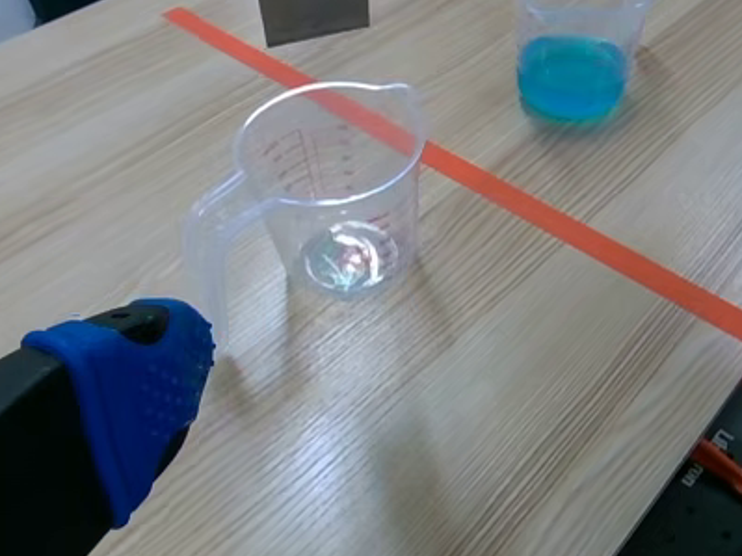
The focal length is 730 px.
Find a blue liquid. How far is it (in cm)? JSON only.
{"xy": [571, 73], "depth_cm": 47.3}
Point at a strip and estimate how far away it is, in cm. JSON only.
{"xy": [707, 305], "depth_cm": 39.6}
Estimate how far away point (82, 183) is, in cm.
47.6
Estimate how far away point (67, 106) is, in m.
0.53
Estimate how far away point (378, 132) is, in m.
0.40
